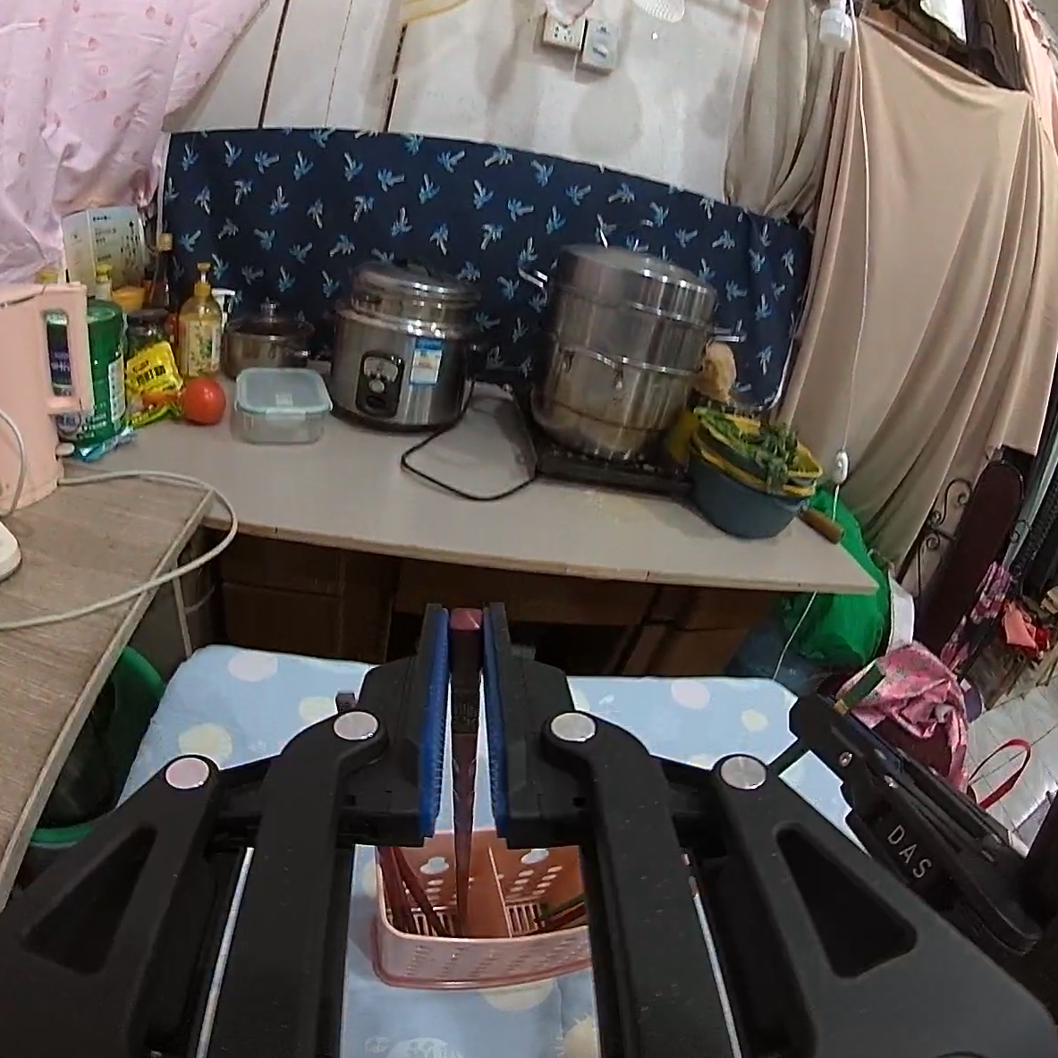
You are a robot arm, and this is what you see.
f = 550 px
Which sits closer to the camera, the grey countertop located at column 375, row 513 or the pink kettle located at column 26, row 397, in this frame?
pink kettle
Would a ruler show the rice cooker located at column 402, row 361 as wider than 400 mm? Return a boolean.
False
Could you check which is nearer to the camera, the pink perforated utensil holder located at column 482, row 925 or the stacked steel steamer pot located at column 621, row 352?
pink perforated utensil holder
How far away does the tomato located at column 205, row 402 sit from the point where this was shot (millimeters)? Just the number.
811
